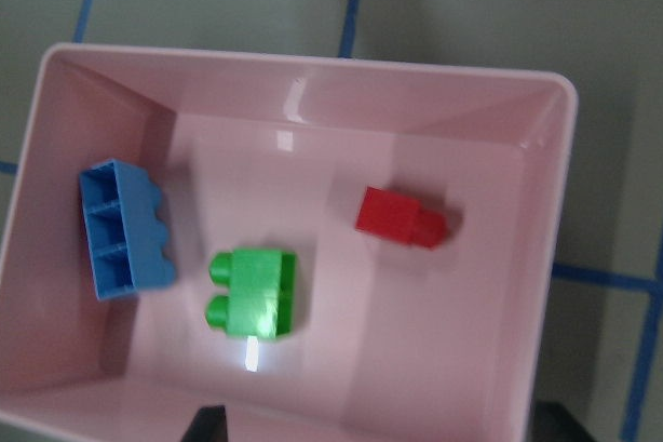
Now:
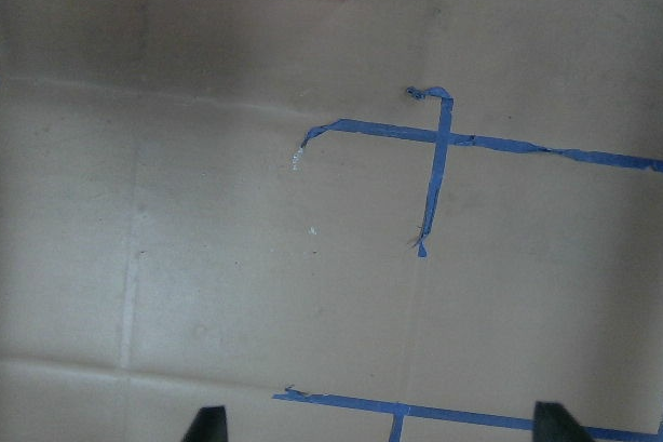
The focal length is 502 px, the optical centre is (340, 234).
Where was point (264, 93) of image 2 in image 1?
out of view
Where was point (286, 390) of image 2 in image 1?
out of view
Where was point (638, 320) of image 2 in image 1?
out of view
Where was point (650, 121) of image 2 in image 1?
out of view
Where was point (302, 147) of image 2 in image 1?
out of view
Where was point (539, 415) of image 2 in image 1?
on the gripper
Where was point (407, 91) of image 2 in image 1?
out of view
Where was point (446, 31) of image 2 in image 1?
out of view
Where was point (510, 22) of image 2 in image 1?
out of view
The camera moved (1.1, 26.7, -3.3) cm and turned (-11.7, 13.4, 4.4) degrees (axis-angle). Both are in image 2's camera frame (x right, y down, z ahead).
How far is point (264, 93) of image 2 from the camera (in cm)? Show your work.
Match in image 1: out of view, so can't triangulate
Depth: about 41.6 cm
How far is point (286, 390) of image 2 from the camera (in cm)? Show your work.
Match in image 1: out of view, so can't triangulate
Depth: about 44.9 cm
